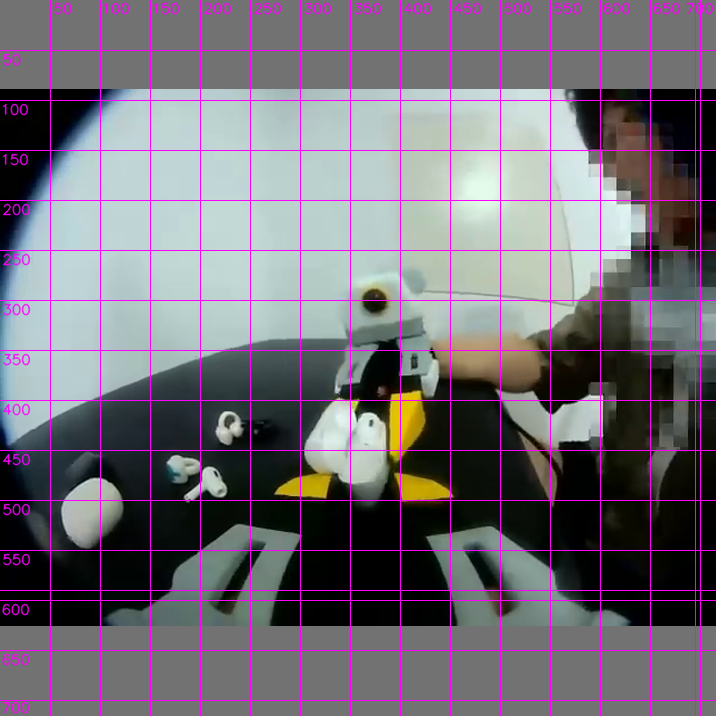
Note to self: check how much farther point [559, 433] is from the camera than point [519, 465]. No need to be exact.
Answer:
480 millimetres, approximately.
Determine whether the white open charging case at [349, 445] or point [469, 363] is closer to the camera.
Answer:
That's the white open charging case at [349, 445].
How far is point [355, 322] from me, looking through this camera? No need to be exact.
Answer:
I'd say 227 millimetres.
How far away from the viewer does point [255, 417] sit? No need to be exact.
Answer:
Estimated at 225 millimetres.
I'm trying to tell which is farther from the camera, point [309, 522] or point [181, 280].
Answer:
It would be point [181, 280].
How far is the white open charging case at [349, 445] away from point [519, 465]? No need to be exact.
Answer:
Straight line: 123 millimetres.
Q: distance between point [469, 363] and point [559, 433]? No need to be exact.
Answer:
~693 millimetres
